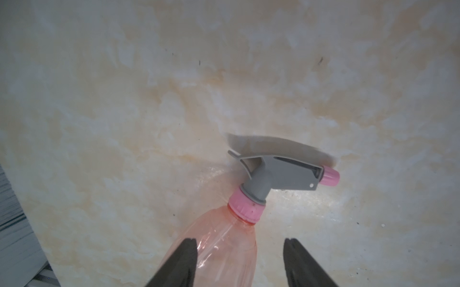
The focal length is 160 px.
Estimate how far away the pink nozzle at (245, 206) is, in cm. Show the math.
True size ≈ 1.6 cm
Edges: (239, 216), (250, 199)
Size in the image = √((250 - 239)² + (216 - 199)²) = 20 px
Distance from the camera = focal length · true size / size in the image = 160 · 1.6 / 20 = 12.8 cm
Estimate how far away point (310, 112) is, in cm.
12.4
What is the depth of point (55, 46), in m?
0.13
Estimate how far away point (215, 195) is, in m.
0.17
